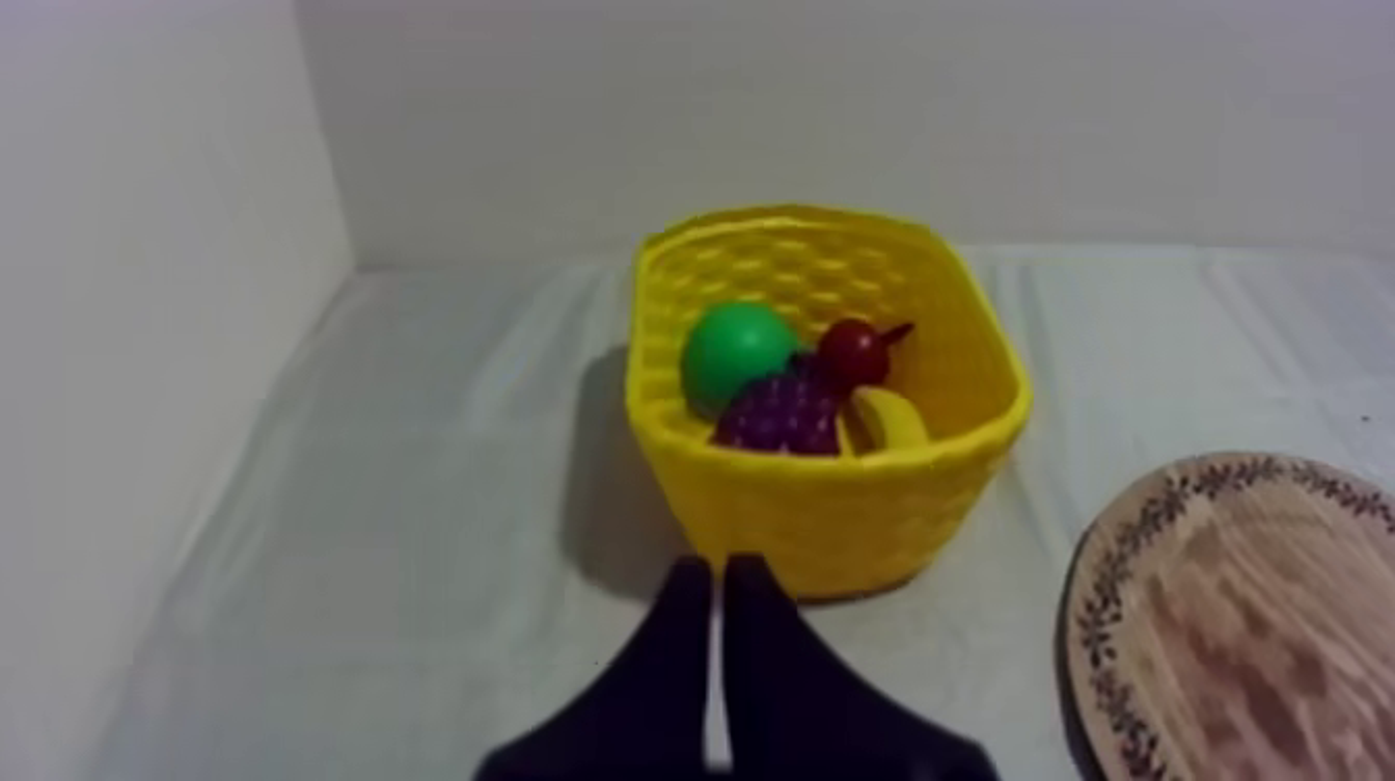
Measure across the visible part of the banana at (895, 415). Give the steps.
Real size ≈ 3.3 cm
Opposite edges: (863, 429), (915, 407)
Size in pixels = √((915 − 863)² + (429 − 407)²) = 56 px
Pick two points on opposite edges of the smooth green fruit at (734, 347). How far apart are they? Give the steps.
Real size ≈ 7.3 cm
Opposite edges: (683, 383), (780, 315)
Size in pixels = √((780 − 683)² + (383 − 315)²) = 118 px
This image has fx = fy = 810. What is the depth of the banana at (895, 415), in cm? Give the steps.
Depth = focal length × real size / size in pixels = 810 × 3.3 / 56 = 47.7 cm
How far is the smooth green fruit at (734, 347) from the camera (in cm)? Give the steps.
Depth = focal length × real size / size in pixels = 810 × 7.3 / 118 = 50.1 cm
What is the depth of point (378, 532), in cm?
45.9
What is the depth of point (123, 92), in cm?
37.2
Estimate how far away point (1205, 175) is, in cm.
62.3
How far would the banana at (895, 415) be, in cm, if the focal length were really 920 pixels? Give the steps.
Depth = focal length × real size / size in pixels = 920 × 3.3 / 56 = 54.2 cm
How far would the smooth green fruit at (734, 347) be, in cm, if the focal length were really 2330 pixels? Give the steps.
Depth = focal length × real size / size in pixels = 2330 × 7.3 / 118 = 144.1 cm
